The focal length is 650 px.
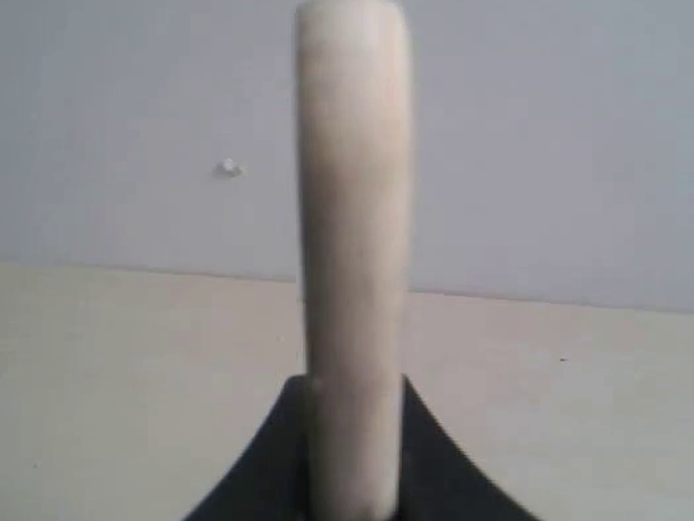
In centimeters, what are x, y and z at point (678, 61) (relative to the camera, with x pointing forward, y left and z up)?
(39.2, -19.7, 11.9)

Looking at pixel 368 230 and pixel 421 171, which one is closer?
pixel 368 230

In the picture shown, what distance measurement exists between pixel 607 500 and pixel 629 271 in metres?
0.177

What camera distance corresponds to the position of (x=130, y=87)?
0.523 m

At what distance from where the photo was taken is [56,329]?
61.2cm

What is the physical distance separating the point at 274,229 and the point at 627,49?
1.030ft

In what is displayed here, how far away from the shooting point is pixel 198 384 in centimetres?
53.0

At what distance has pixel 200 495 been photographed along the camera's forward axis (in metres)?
0.450

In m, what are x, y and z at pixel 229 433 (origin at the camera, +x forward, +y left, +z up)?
(0.487, 0.087, -0.128)

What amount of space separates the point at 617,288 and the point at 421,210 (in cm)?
16.4

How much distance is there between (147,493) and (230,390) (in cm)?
9.7

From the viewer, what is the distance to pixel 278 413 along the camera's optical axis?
0.103m

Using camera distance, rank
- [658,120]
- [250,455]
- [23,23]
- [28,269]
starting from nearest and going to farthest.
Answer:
[250,455] < [658,120] < [23,23] < [28,269]

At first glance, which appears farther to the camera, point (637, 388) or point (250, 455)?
point (637, 388)

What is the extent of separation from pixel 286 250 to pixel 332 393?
523mm

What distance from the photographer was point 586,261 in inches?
19.95

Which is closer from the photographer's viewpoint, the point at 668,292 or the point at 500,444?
the point at 500,444

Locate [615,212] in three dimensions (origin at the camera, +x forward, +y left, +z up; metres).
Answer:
(0.471, -0.192, 0.035)

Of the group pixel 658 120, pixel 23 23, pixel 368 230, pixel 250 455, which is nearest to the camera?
pixel 368 230

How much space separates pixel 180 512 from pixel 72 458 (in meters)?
0.108

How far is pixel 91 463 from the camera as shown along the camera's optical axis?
484 millimetres

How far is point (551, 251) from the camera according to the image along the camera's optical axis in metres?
0.511

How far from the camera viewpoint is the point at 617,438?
1.429ft
